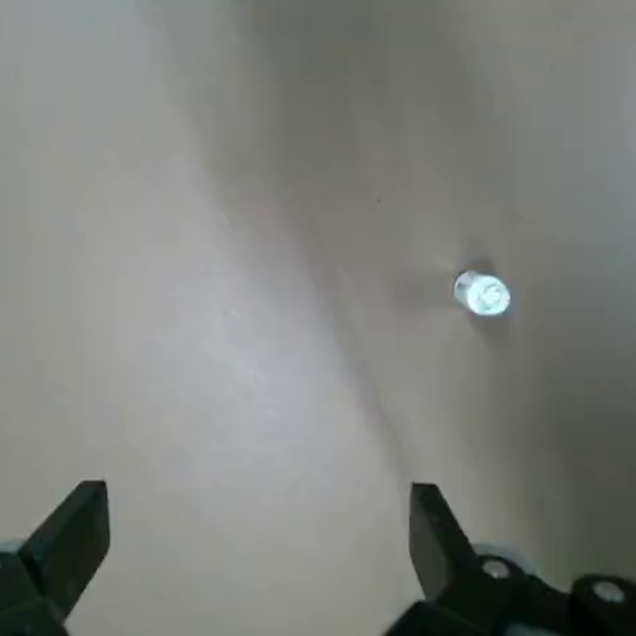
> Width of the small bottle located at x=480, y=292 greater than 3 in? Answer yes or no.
No
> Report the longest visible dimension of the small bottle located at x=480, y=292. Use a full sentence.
The object referred to as the small bottle located at x=480, y=292 is roughly 2.1 in long.
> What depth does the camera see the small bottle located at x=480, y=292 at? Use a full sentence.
The small bottle located at x=480, y=292 appears at a camera distance of 17.1 in.
